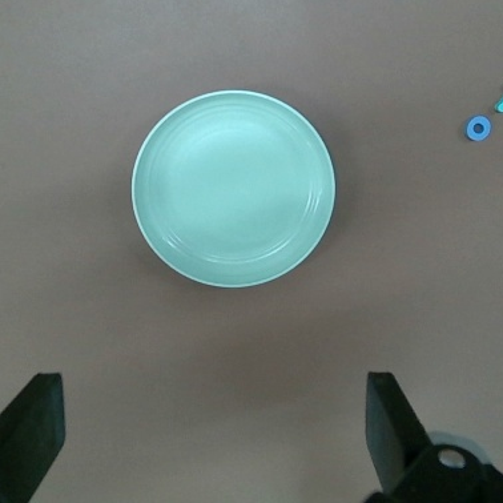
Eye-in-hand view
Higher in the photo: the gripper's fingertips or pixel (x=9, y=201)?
pixel (x=9, y=201)
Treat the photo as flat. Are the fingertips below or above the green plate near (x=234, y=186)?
below
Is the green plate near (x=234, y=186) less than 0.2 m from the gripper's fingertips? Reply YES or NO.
NO
